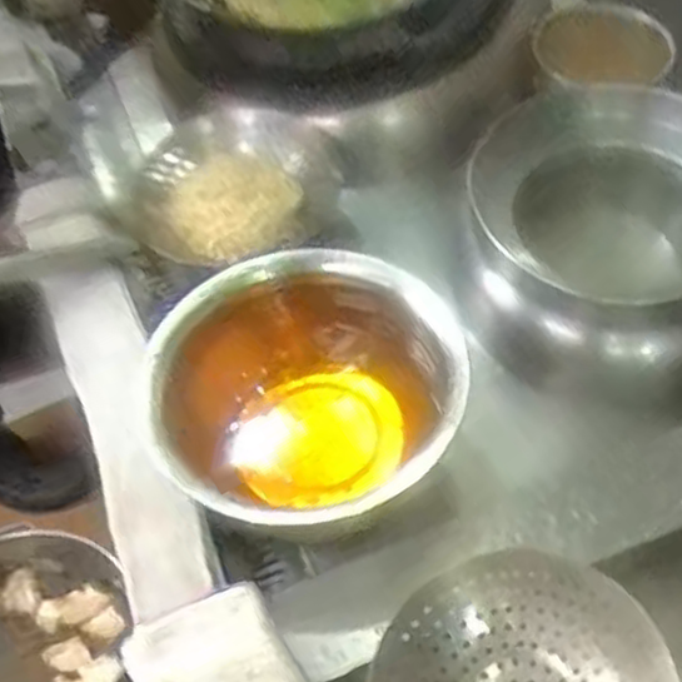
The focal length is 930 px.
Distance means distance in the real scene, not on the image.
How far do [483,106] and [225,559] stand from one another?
67.0 cm

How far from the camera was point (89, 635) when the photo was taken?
1.089 metres

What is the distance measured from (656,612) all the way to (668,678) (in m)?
0.101

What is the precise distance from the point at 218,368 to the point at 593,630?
444 mm

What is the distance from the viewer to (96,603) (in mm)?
1109

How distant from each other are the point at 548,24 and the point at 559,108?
28.2 centimetres

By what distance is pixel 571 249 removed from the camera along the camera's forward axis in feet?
3.558

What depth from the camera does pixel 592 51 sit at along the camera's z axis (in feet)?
4.230

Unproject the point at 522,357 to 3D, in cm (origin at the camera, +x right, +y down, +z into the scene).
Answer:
(19.9, 1.8, 100.9)

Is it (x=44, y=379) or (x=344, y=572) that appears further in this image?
(x=44, y=379)

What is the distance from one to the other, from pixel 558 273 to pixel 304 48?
1.412 feet

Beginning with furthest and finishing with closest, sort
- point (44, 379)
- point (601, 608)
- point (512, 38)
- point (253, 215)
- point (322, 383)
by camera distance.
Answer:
point (44, 379) → point (512, 38) → point (253, 215) → point (322, 383) → point (601, 608)

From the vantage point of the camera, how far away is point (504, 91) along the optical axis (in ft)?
3.994

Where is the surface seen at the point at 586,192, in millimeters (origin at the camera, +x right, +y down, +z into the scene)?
(277, -169, 1042)

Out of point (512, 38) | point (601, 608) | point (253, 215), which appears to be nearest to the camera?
point (601, 608)

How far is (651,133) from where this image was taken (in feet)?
3.306

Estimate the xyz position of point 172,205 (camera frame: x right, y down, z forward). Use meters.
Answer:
(-0.197, -0.158, 1.117)

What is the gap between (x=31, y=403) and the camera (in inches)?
78.73

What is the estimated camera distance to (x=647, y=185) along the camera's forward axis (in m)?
1.023

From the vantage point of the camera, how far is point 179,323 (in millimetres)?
916

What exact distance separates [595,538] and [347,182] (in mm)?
561

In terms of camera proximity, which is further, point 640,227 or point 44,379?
point 44,379

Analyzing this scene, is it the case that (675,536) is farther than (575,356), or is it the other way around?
(575,356)
